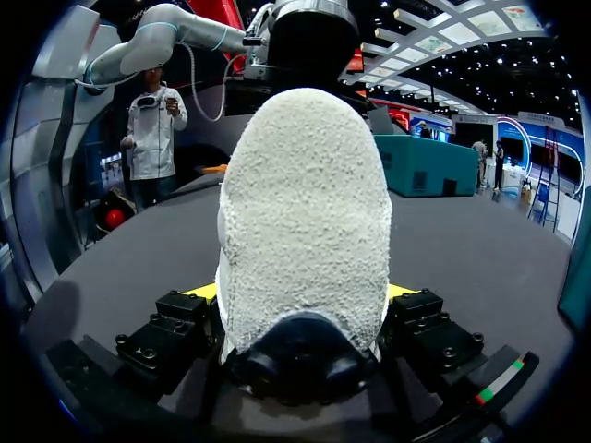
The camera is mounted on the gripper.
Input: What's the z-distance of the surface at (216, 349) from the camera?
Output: 0.068 metres
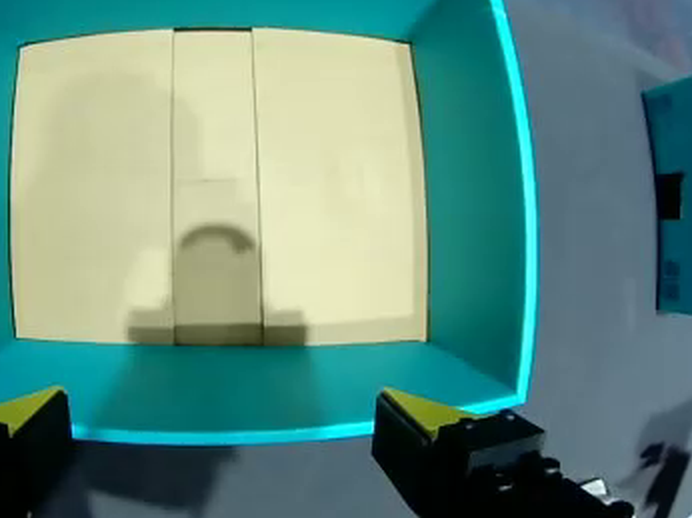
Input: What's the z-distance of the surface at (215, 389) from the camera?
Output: 0.240 metres
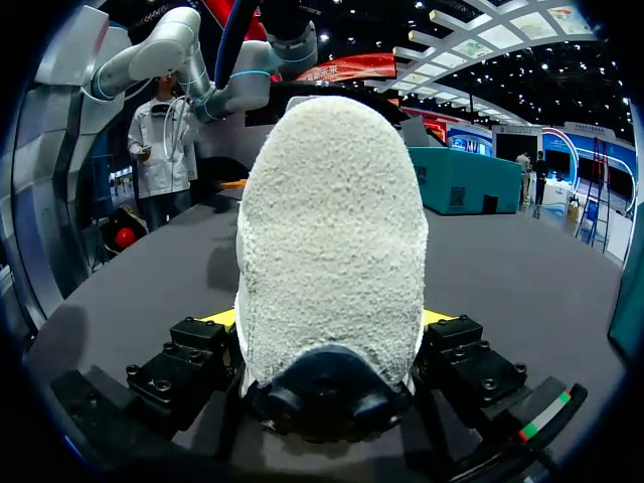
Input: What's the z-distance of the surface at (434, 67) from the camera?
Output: 4.440 metres
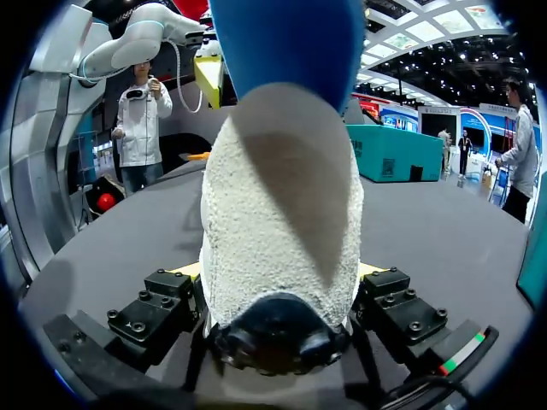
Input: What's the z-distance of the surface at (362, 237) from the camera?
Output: 0.190 metres
